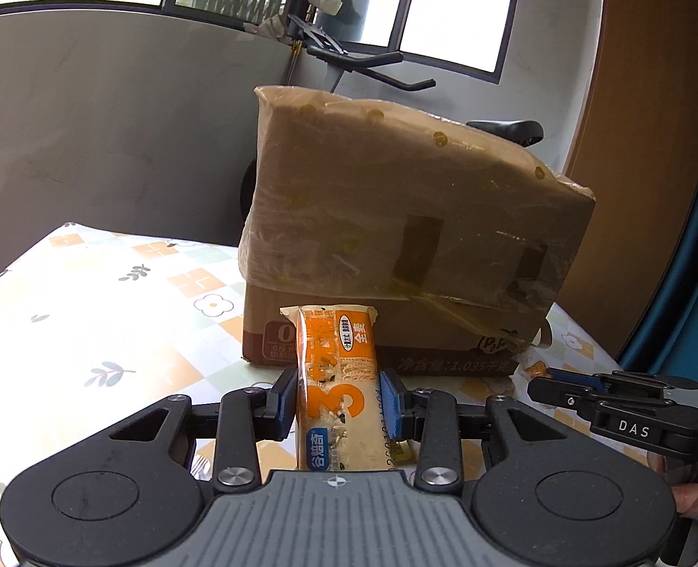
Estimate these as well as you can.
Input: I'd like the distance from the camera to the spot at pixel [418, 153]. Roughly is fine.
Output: 21 centimetres
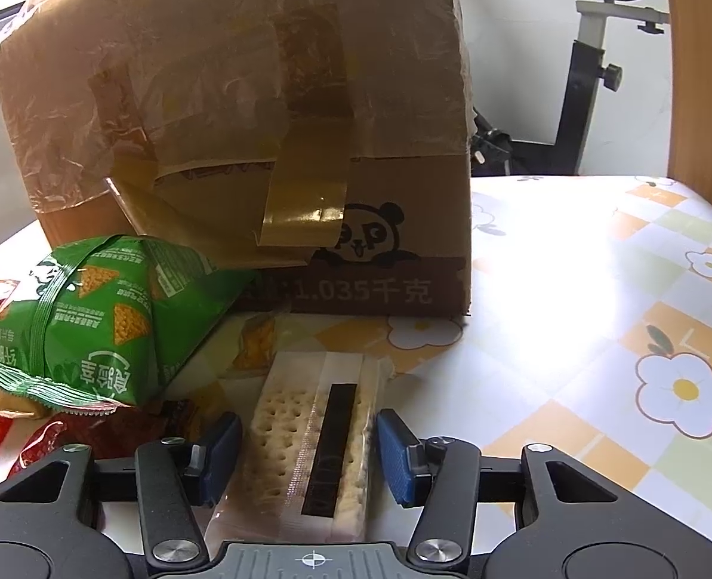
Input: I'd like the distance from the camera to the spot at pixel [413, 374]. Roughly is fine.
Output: 20 centimetres
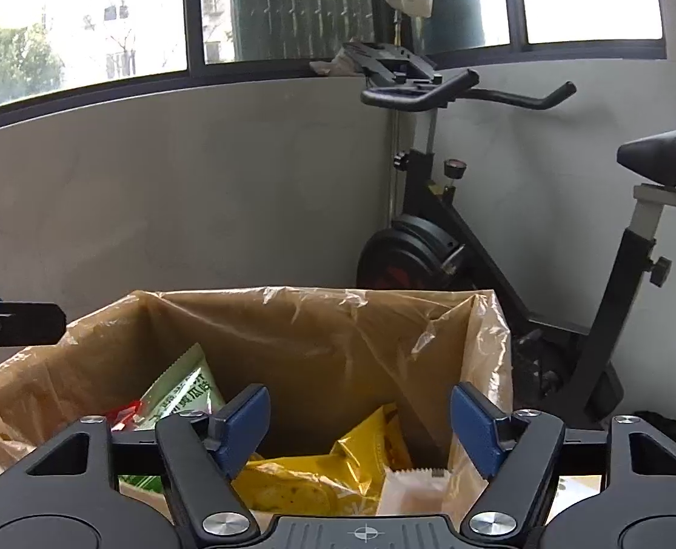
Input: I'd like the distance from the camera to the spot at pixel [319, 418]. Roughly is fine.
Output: 32 centimetres
